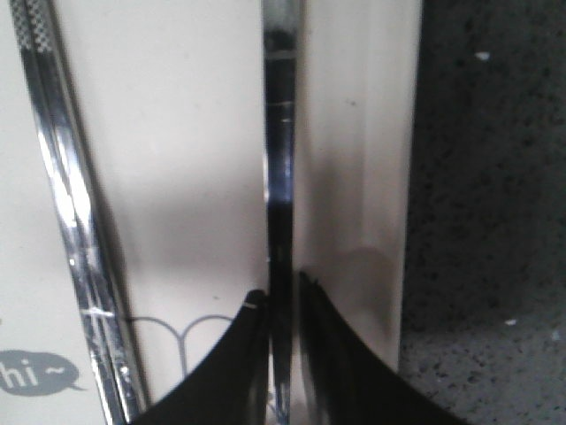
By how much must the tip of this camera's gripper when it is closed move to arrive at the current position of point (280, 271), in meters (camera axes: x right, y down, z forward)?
(-0.003, -0.013, 0.003)

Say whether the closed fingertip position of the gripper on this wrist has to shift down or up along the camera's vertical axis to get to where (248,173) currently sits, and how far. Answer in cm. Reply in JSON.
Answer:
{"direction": "up", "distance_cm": 4.0}

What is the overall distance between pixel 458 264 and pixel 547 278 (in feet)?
0.08

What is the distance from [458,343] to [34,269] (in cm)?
12.7

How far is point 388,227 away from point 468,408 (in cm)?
6.8

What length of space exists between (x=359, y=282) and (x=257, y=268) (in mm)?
29

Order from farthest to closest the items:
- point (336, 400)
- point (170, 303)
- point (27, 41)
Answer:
point (170, 303) → point (27, 41) → point (336, 400)

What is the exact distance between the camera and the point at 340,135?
11.1 cm

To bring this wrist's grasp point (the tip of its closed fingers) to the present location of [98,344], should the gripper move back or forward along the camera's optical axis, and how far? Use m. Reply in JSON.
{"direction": "forward", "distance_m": 0.019}

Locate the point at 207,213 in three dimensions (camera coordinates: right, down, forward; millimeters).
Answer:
(-20, 3, 120)

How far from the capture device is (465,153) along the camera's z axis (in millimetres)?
113

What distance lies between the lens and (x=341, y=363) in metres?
0.08

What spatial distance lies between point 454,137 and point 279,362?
7.9 cm

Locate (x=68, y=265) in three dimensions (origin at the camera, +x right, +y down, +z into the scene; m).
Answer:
(-0.061, 0.018, 0.127)

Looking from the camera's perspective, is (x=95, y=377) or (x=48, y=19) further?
(x=95, y=377)

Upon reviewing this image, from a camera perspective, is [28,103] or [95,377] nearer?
[28,103]

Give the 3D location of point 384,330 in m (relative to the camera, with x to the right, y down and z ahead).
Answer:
(0.031, 0.038, 0.130)

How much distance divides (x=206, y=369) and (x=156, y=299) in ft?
0.19

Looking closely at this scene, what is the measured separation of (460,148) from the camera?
0.11 metres

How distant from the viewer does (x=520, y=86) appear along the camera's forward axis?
0.350ft

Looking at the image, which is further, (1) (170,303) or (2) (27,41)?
(1) (170,303)

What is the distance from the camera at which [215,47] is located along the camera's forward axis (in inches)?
4.15

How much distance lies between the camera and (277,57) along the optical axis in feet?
0.33

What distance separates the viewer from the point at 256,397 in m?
0.10

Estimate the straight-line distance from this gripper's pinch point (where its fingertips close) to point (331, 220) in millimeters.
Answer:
29

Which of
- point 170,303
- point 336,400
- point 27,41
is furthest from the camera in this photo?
point 170,303

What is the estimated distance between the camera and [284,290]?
0.12 meters
